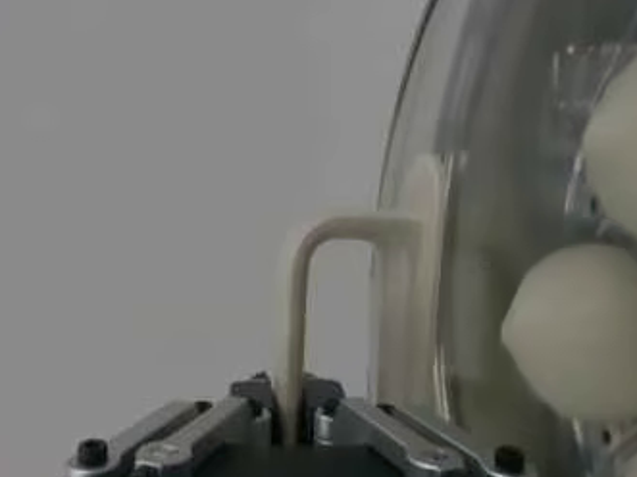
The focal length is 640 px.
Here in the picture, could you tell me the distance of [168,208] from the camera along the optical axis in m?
0.513

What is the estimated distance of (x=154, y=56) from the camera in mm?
511

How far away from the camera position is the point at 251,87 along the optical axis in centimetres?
52.1

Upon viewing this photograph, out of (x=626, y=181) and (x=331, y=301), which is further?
(x=331, y=301)

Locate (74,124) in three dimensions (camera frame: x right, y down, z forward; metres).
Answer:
(-0.201, -0.094, 0.502)

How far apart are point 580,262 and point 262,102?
1.043 feet

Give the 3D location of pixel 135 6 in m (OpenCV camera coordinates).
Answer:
(-0.151, -0.192, 0.508)

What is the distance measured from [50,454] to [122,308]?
13.3 cm

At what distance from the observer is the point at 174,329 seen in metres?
0.514

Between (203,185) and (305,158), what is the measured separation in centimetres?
8.7

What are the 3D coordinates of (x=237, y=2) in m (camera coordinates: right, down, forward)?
(-0.068, -0.196, 0.519)

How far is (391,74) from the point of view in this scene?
0.537 metres

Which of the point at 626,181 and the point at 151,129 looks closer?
the point at 626,181

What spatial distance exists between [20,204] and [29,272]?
0.056 m

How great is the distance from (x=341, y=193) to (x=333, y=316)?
4.03 inches

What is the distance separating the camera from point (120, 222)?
1.665ft

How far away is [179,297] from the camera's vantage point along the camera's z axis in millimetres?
514

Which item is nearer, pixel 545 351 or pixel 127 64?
pixel 545 351

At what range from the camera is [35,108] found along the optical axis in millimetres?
499

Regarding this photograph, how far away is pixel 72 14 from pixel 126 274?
219mm

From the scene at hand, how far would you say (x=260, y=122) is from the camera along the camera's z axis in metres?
0.523
